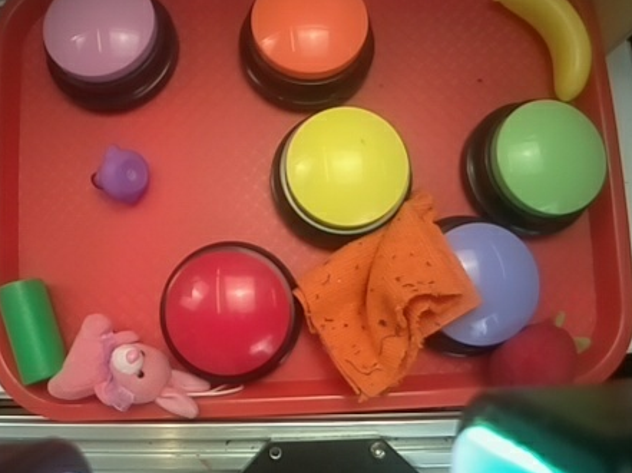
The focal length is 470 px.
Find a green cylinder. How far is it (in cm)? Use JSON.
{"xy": [29, 330], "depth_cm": 27.3}
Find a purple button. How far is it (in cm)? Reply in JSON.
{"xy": [99, 30], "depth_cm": 27.8}
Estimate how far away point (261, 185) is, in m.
0.30
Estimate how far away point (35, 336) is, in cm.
27.4
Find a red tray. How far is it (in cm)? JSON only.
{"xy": [204, 105], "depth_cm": 30.6}
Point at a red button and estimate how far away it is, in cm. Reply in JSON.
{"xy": [228, 308], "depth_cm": 26.5}
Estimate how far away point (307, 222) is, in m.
0.28
